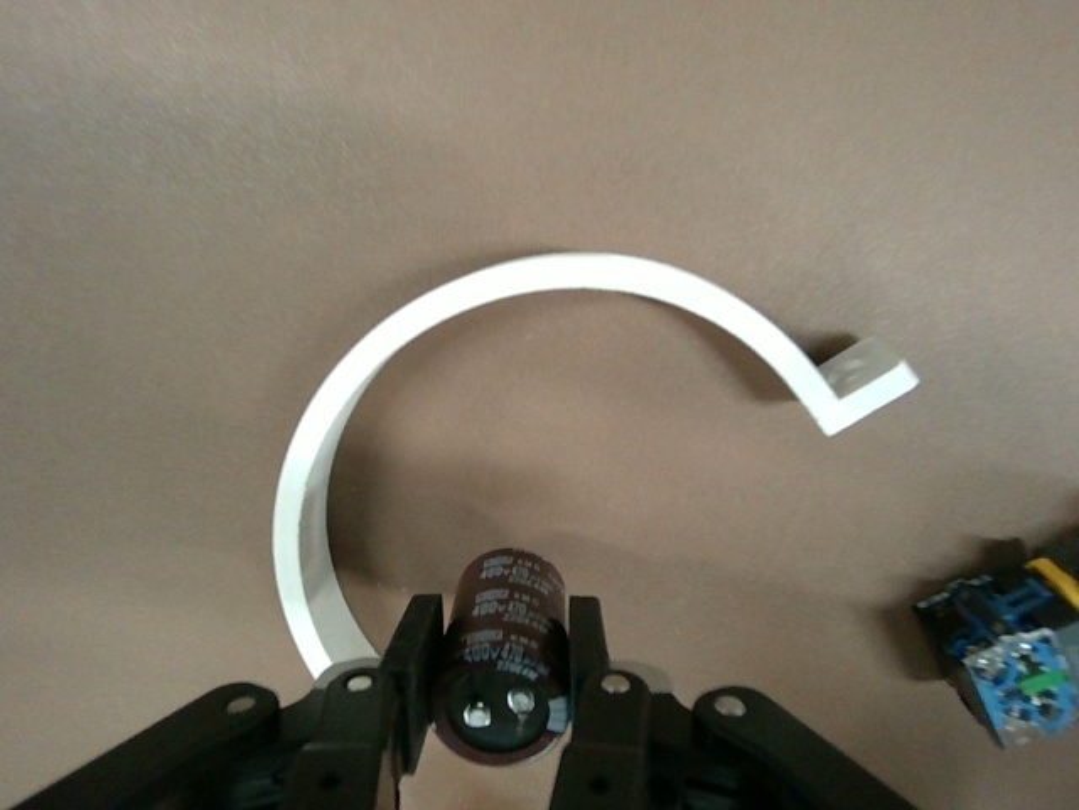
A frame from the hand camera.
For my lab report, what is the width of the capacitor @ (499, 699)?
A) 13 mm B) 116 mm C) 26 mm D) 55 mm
C
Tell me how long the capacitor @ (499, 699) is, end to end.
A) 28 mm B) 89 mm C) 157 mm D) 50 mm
D
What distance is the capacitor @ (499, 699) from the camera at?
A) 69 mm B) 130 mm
B
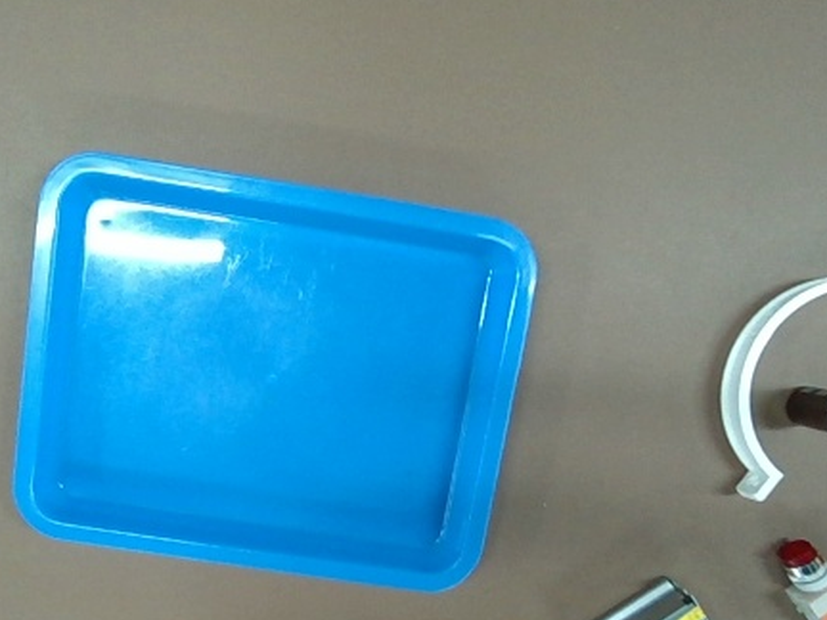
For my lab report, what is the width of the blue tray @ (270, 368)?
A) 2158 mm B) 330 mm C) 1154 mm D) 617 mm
B
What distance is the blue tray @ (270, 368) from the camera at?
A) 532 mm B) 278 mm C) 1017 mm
A
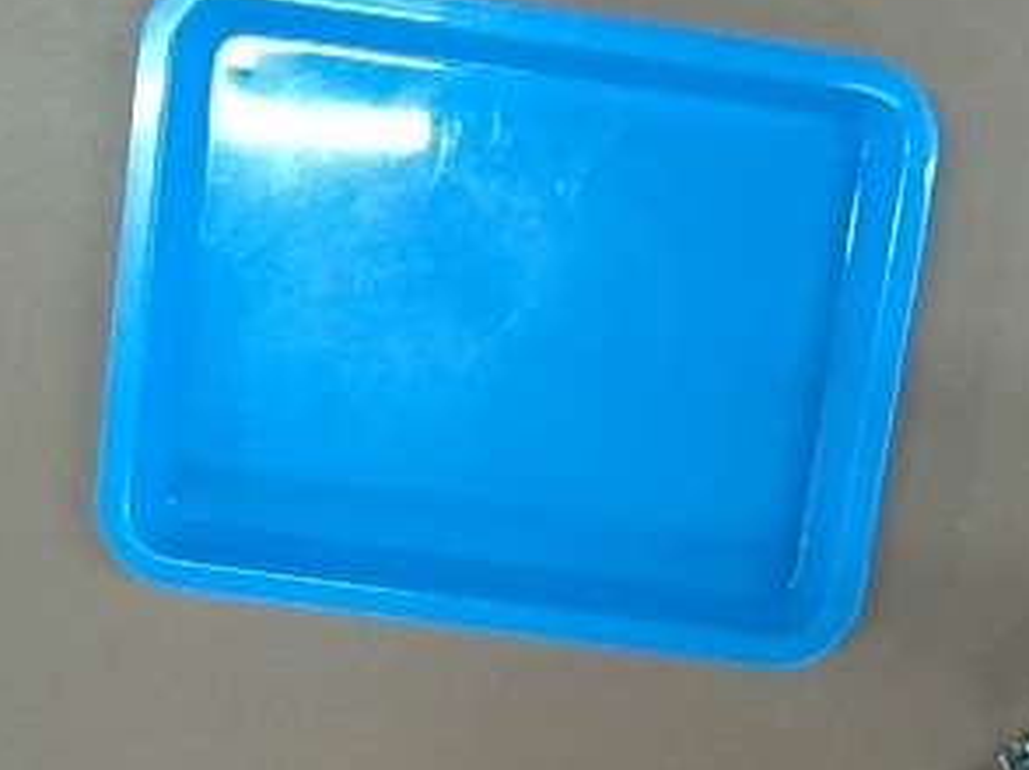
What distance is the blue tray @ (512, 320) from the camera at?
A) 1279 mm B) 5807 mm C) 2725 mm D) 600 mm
D
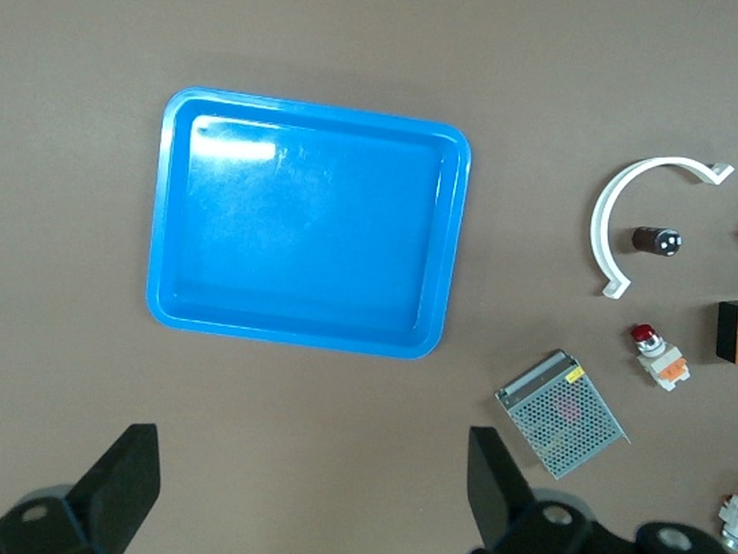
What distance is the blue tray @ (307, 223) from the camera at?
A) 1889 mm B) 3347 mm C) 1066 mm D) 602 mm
D
